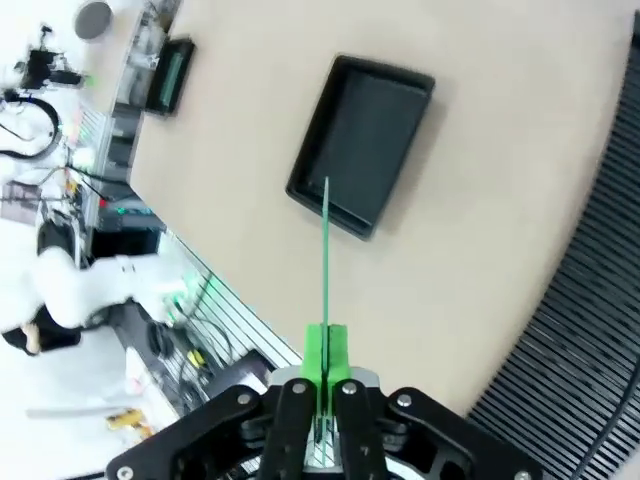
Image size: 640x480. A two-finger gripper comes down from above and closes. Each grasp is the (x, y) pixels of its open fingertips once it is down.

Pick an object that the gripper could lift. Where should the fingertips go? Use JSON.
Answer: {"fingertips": [[401, 138], [430, 151]]}

